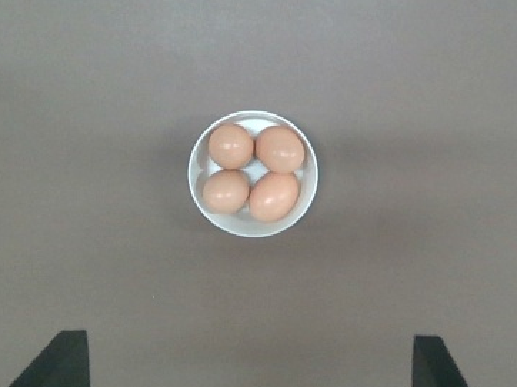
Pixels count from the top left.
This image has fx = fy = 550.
(1) Side of the bowl at (254,120) with respect to the end effector: left or right?
A: left
B: right
Solution: A
(2) Please say whether the top egg at (229,142) lies to the right of the robot's hand.
A: Yes
B: No
Solution: B
(3) Depth of the bowl at (254,120) from the viewer?
A: 53.3 cm
B: 104.3 cm
C: 27.2 cm
D: 13.9 cm
Solution: A
